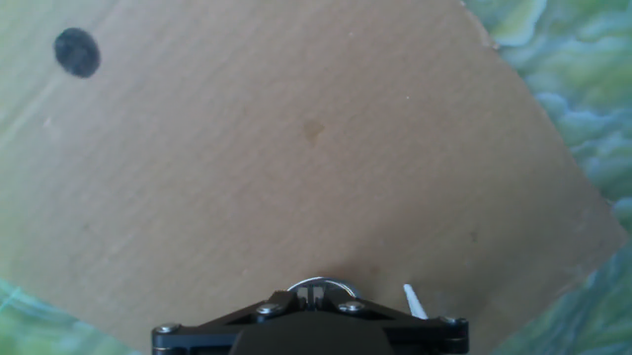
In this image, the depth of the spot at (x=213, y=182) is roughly 10 in.
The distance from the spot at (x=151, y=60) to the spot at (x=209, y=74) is 1 in.
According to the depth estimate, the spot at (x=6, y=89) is 8 in from the camera.
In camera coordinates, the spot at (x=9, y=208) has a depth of 9 in.
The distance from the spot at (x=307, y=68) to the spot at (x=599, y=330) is 14 in.
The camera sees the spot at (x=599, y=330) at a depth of 15 in.
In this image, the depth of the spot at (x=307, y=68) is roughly 9 in.
